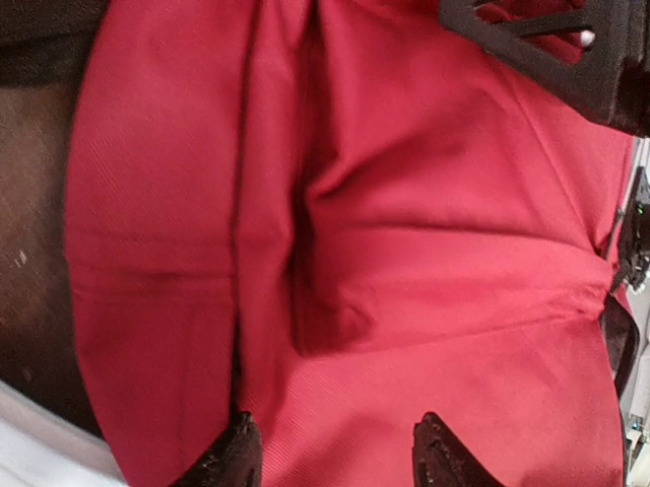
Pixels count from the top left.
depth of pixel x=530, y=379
0.187 m, roughly.
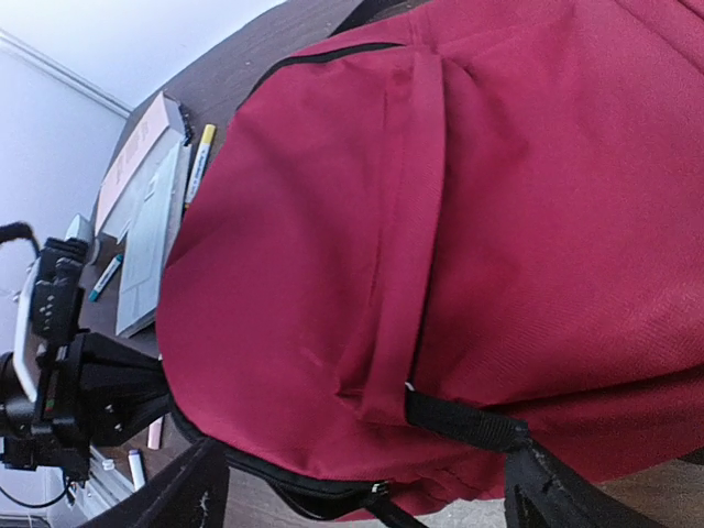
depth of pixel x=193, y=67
0.601 m, roughly.
